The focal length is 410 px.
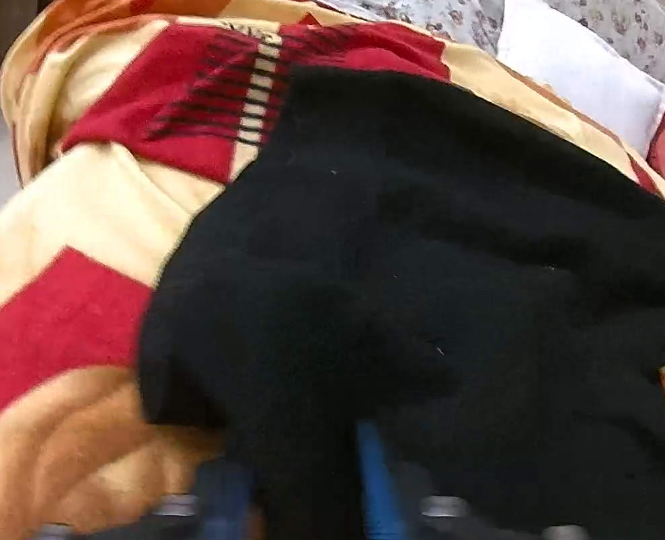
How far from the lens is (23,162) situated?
11.87 inches

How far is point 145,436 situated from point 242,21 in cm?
39.3

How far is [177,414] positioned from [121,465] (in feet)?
0.081

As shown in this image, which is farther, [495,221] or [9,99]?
[9,99]

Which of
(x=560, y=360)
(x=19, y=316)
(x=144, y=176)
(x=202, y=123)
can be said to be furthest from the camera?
(x=202, y=123)

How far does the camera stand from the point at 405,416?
0.116 m

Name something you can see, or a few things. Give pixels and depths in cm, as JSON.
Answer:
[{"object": "plush blanket", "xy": [44, 309], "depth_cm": 12.7}]

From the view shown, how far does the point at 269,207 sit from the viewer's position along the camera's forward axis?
17.8 centimetres

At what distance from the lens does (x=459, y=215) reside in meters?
0.200

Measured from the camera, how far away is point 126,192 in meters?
0.177

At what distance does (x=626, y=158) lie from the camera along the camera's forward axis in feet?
1.199

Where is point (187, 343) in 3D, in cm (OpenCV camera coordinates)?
(-3.9, 1.9, 10.4)

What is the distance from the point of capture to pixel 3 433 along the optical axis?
9.4cm

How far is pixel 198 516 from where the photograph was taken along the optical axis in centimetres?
6.9

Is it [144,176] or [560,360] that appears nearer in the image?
[560,360]

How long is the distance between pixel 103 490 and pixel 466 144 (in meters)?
0.227

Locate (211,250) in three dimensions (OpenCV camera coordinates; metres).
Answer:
(-0.045, -0.008, 0.151)

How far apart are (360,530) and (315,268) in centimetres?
9.3
